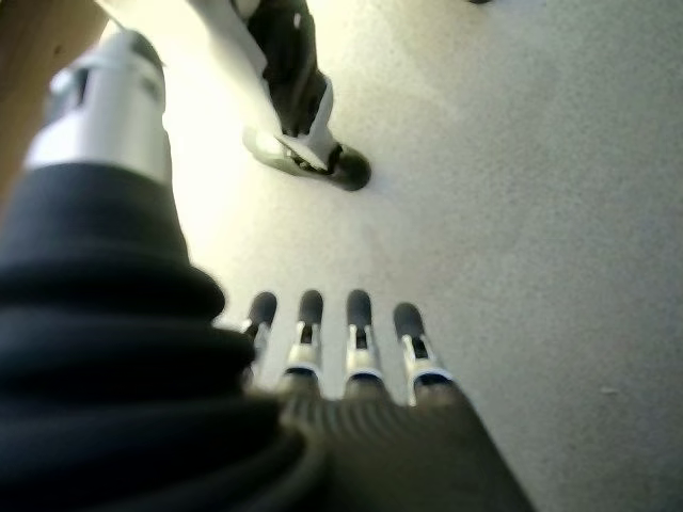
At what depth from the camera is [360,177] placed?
450 millimetres

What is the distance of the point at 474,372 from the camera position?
44.1 centimetres

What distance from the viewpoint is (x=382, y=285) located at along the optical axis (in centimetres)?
45.4

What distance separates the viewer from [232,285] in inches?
18.65

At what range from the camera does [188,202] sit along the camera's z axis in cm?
48.2

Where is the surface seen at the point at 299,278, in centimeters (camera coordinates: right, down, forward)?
(-2.6, 6.3, 46.4)

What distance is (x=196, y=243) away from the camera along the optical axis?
18.95 inches

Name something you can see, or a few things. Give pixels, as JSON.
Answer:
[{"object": "carpet", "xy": [513, 192]}]

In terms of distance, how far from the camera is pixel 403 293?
451 mm

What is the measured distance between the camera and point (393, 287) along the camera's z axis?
17.81 inches
